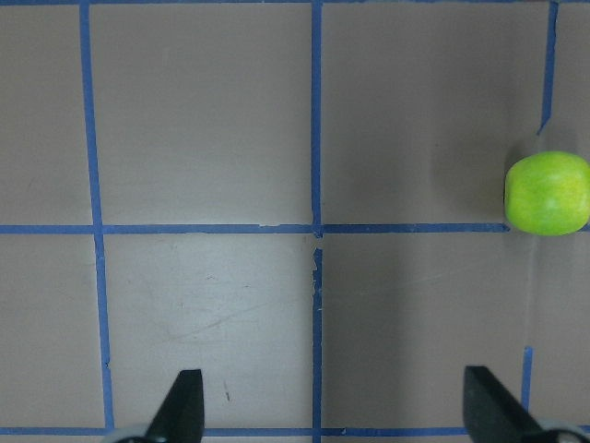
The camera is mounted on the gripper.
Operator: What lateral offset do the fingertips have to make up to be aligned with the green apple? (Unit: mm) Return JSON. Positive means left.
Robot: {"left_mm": -218}
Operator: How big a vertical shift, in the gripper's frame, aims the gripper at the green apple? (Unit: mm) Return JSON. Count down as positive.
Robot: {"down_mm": -67}
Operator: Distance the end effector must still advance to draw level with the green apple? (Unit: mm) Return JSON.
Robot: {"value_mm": 246}
